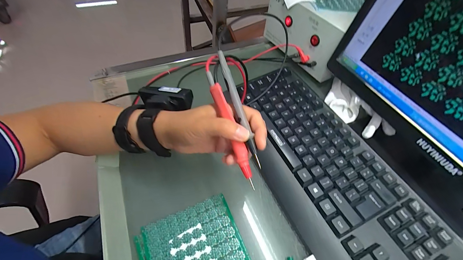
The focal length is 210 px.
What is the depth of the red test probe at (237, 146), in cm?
23.1
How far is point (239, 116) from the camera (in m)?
0.233
